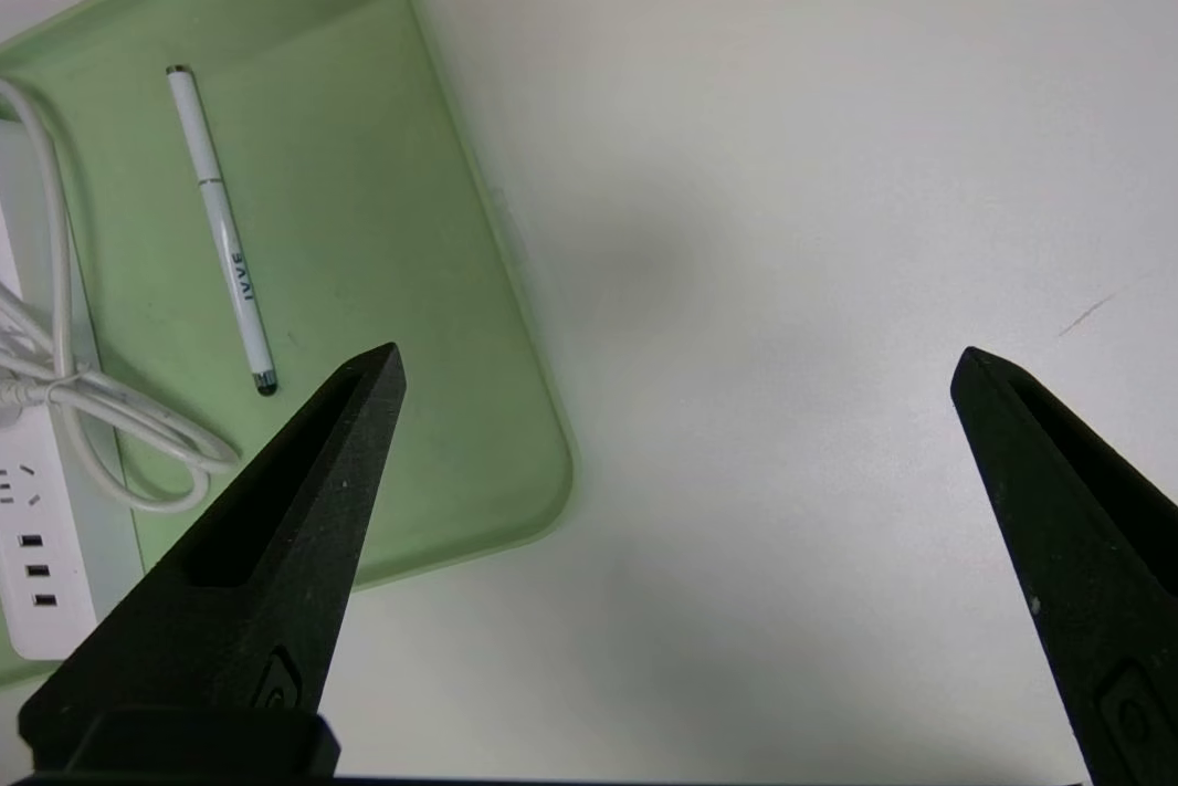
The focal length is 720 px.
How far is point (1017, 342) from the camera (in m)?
0.268
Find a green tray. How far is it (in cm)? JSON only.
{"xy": [345, 158], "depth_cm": 29.5}
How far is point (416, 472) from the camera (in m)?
0.314
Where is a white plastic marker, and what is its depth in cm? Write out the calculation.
Pixel: (178, 73)
Edge pixels: (177, 65), (270, 394)
Size in pixels = sqrt((270 - 177)**2 + (394 - 65)**2) = 342 px
True size ~ 13.9 cm
Distance = focal length * true size / size in pixels = 720 * 13.9 / 342 = 29.3 cm
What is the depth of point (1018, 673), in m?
0.289
